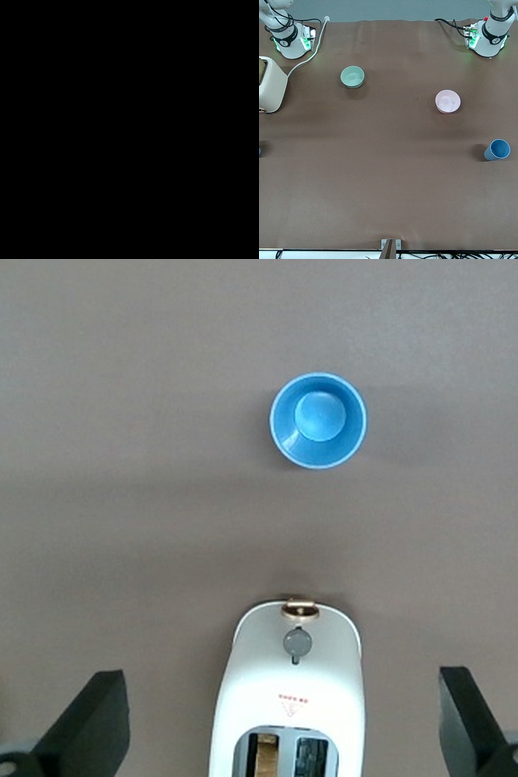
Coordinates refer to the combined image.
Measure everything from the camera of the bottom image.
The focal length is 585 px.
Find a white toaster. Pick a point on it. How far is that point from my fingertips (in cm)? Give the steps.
Where the fingertips would meet: pixel (283, 682), depth: about 16.4 cm
White toaster: pixel (295, 710), depth: about 48.1 cm
Forward = object depth - fingertip depth = 48.1 - 16.4 = 31.7 cm
Right of the fingertips: about -1.0 cm
Down from the fingertips: about 13.8 cm
Distance = sqrt(forward^2 + right^2 + down^2) = sqrt(31.7^2 + (-1.0)^2 + 13.8^2) = 34.6 cm
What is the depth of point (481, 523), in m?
0.622
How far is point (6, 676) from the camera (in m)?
0.663
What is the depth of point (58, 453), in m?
0.622
